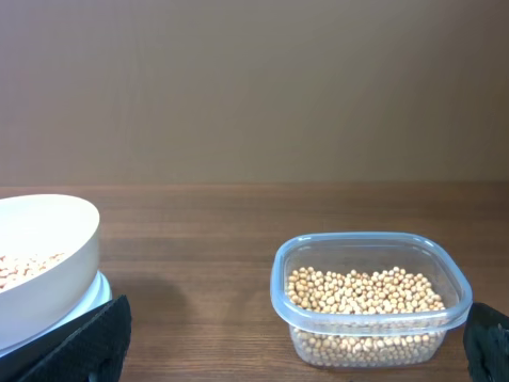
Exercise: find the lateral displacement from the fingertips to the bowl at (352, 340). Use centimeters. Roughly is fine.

right by 4 centimeters

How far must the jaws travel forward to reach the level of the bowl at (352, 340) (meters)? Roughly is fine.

0.12 meters

